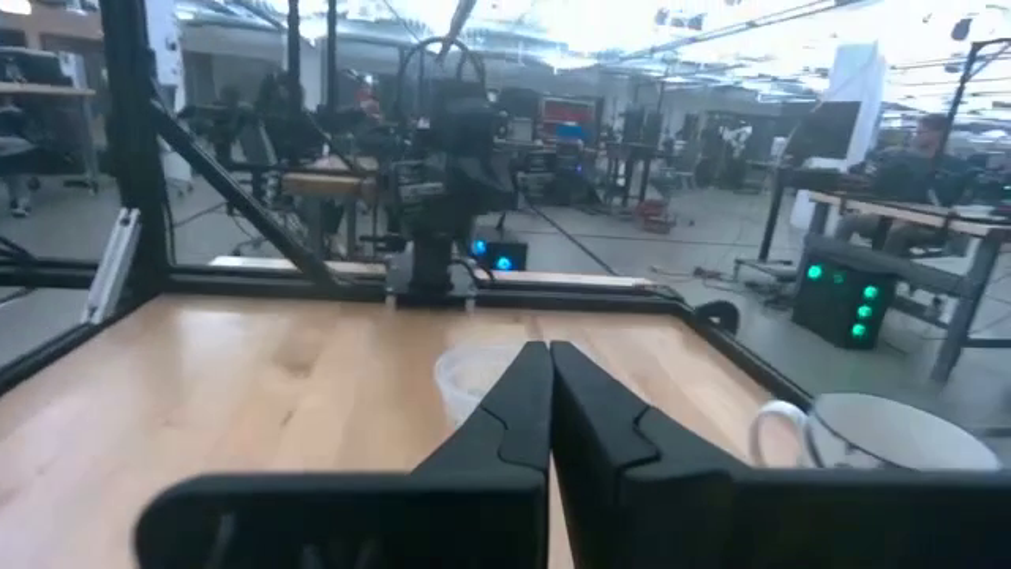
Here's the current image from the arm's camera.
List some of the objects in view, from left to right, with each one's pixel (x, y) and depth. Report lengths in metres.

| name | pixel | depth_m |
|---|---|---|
| wooden workbench | [177, 389] | 0.448 |
| wooden workbench | [299, 184] | 1.841 |
| clear plastic cup | [465, 373] | 0.455 |
| computer monitor | [825, 131] | 3.810 |
| white mug | [839, 430] | 0.278 |
| black computer tower | [844, 304] | 3.169 |
| wooden workbench | [921, 214] | 2.864 |

